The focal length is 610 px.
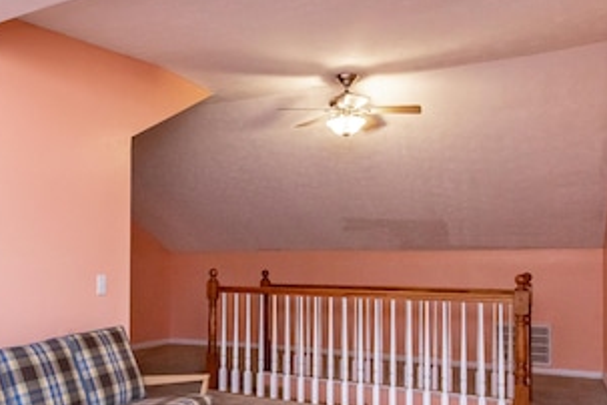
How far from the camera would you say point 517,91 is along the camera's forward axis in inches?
188

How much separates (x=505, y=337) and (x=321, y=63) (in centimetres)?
336

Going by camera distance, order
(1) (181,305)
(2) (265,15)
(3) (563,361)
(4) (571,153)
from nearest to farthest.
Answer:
1. (2) (265,15)
2. (4) (571,153)
3. (3) (563,361)
4. (1) (181,305)

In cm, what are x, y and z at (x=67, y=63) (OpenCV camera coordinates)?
(-135, -79, 342)

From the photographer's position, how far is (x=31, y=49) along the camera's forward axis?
316cm

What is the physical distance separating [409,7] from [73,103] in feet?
6.10

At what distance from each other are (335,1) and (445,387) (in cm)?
289

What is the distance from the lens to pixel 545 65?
4.50 m

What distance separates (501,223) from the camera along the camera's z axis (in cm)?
656

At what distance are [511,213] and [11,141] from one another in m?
4.84

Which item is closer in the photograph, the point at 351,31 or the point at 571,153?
the point at 351,31

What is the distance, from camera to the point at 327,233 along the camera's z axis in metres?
7.18

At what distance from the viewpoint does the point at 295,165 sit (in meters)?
6.03

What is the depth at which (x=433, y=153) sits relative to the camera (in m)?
5.61

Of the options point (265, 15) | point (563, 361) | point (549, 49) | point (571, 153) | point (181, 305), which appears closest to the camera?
point (265, 15)

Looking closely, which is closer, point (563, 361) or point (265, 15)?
point (265, 15)

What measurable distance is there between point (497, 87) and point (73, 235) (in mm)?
3131

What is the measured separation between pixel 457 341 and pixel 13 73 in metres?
5.39

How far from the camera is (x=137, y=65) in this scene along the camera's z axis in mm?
4018

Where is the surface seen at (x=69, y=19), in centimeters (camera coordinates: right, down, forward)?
(-123, -95, 315)

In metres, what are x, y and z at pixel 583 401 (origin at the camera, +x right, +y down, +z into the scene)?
(2.28, 1.69, 5.43)

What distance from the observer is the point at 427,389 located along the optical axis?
4.70 metres
